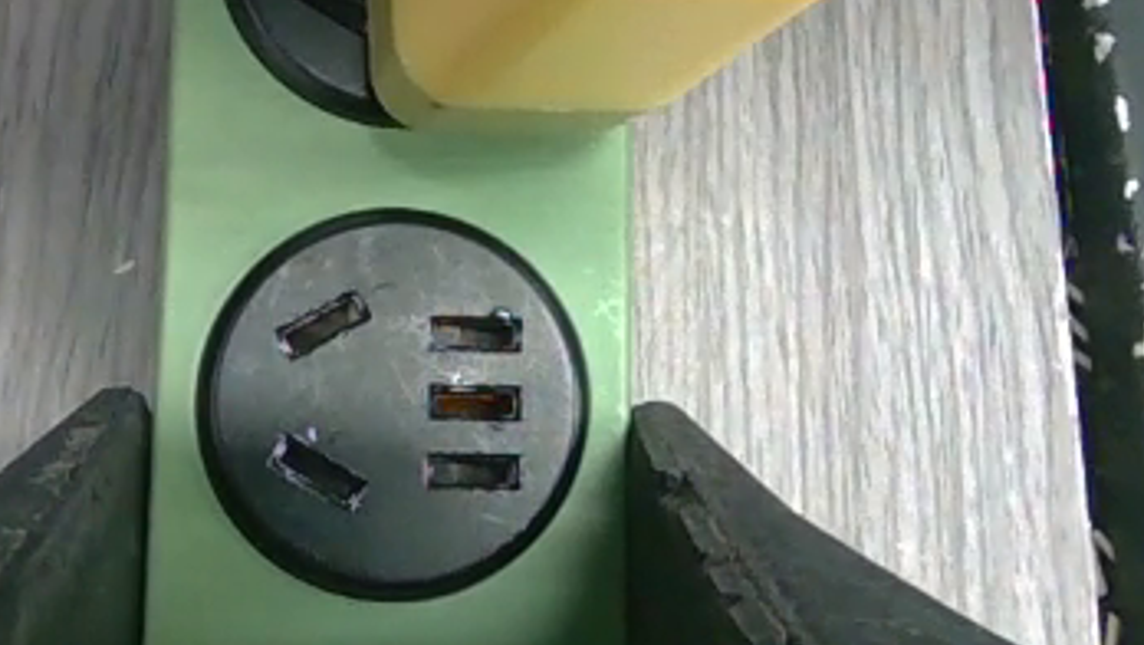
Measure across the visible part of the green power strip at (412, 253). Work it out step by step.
Actual span ≈ 4.4 cm
Endpoints: (166, 253), (626, 253)
Apparent span = 626 - 166 = 460 px
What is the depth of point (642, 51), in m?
0.103
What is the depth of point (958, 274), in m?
0.188
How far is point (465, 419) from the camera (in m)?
0.132
